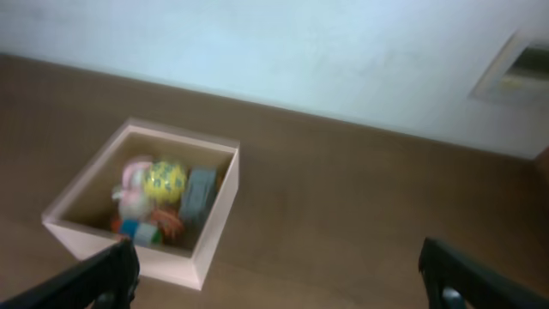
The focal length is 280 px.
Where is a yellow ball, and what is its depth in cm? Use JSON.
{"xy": [165, 180], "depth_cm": 40.7}
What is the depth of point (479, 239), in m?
0.49
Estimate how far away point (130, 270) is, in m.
0.09
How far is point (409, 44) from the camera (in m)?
0.54
